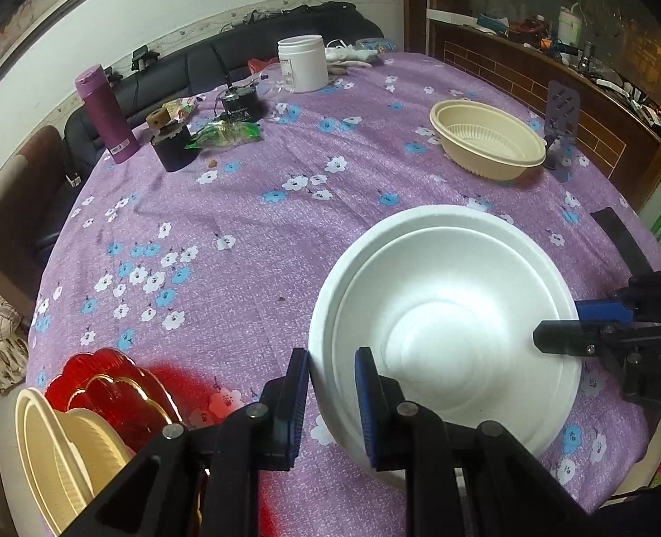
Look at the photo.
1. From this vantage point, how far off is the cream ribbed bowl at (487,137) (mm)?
Maybe 306 mm.
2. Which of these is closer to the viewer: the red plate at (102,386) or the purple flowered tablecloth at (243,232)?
That's the red plate.
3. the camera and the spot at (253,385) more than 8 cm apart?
yes
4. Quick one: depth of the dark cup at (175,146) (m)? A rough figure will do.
Roughly 0.31 m.
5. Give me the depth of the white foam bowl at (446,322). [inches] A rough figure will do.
6 in.
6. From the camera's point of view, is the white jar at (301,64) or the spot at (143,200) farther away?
The white jar at (301,64), I'd say.
